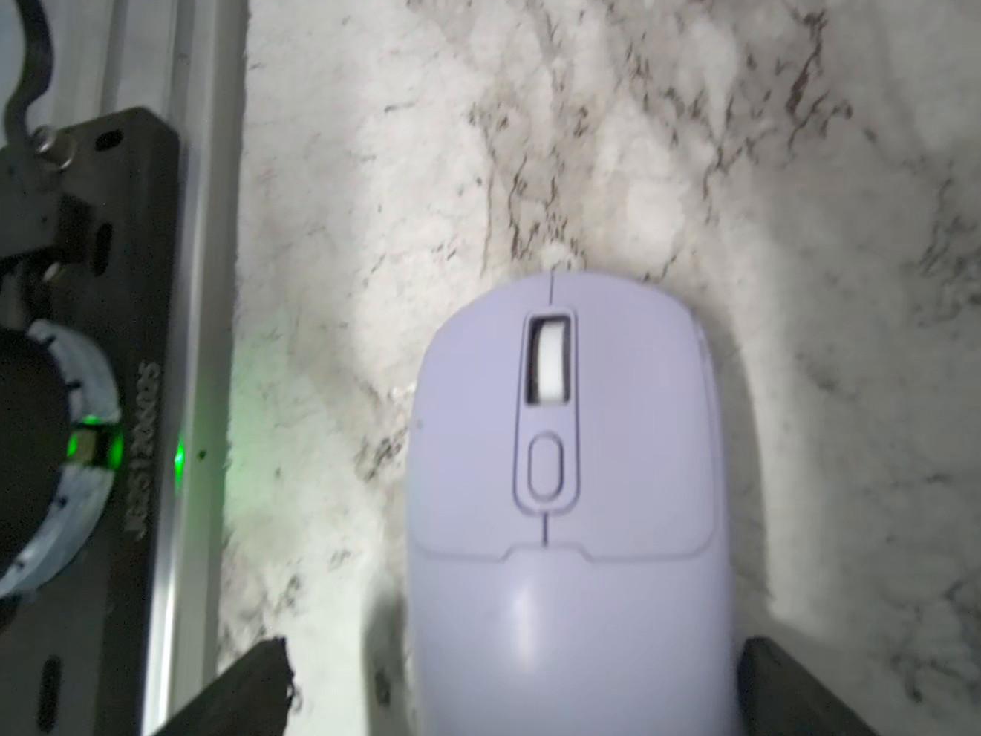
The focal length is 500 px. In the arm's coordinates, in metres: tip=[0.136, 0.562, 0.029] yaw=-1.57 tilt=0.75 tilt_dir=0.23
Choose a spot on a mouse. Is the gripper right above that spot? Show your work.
Mouse: at (561, 538)
Going straight down, the gripper lands at: (525, 684)
Error right in the image ~ 0.010 m
Error up in the image ~ 0.025 m
Image right, in the arm's axes = (cos(yaw), sin(yaw)) = (cos(-1.57), sin(-1.57)) = (0.001, -1.000)
Image up, in the arm's axes = (-sin(yaw), cos(yaw)) = (1.000, 0.001)
Move = error right * image right + error up * image up = 0.010 * (0.001, -1.000) + 0.025 * (1.000, 0.001) = (0.025, -0.010) m
Target = tip + move = (0.136, 0.562) + (0.025, -0.010) = (0.161, 0.552) m
Distance to move = sqrt(0.025**2 + (-0.010)**2) = 0.027 m
Lined up (within 0.02 m)? 0.027 >= 0.02, so no
